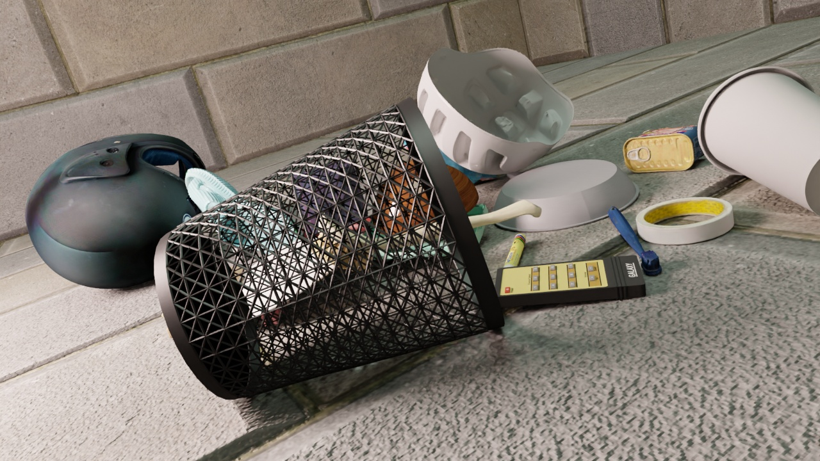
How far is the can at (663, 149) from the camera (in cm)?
85.3
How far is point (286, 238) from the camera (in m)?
0.97
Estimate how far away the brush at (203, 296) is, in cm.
75.0
